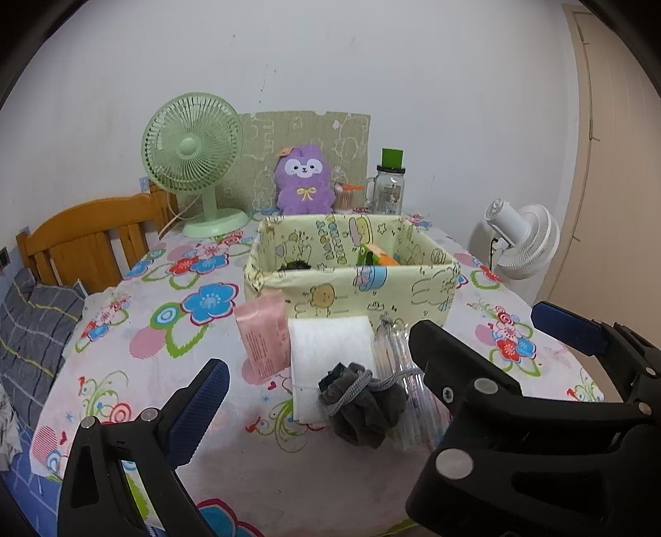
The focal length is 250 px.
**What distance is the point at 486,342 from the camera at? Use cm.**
26.8

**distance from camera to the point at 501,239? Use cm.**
69.6

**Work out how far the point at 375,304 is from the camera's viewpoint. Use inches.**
8.7

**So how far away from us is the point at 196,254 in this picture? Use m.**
0.444

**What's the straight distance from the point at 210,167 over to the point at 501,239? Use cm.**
84.6

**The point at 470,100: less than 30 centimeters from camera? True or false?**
False

